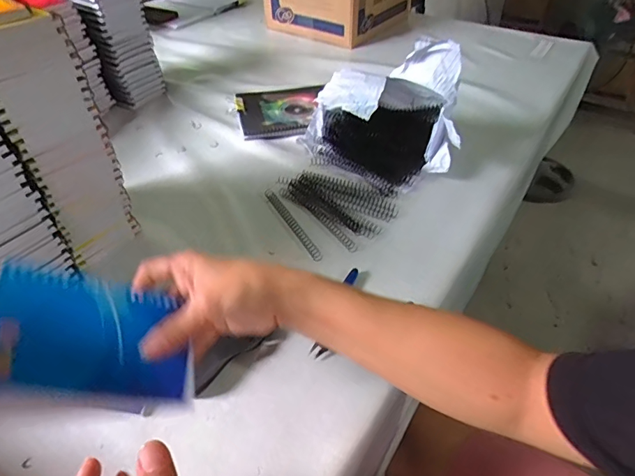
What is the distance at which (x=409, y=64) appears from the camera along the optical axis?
2.020ft

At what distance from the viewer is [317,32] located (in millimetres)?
1046

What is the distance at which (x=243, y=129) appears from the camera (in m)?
0.729

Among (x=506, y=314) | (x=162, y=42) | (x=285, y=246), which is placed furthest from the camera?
(x=506, y=314)

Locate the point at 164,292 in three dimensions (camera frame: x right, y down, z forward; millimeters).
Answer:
(-118, 42, 345)

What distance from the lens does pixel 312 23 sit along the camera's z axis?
1041 mm

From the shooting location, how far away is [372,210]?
0.601m

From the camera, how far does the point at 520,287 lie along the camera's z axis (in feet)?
5.280

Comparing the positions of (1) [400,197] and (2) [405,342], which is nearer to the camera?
(2) [405,342]

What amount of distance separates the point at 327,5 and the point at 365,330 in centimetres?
87.6

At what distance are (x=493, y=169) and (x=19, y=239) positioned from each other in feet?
2.013

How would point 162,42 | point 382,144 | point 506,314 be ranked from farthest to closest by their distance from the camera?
point 506,314 → point 162,42 → point 382,144

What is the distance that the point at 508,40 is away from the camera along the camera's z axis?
1.060m

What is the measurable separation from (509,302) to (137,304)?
4.899ft

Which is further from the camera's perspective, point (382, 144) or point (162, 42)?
point (162, 42)

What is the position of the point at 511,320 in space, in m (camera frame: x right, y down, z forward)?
(0.677, 0.286, 1.553)

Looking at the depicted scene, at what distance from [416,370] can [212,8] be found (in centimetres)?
118.5

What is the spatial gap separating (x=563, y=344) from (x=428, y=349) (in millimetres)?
1455

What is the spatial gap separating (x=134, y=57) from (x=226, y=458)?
0.713 metres

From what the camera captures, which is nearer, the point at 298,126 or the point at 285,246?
the point at 285,246

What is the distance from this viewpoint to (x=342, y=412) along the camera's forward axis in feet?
1.304

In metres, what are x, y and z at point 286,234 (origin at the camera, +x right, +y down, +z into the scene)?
(-0.040, -0.004, 0.577)

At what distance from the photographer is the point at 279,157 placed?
70.0cm
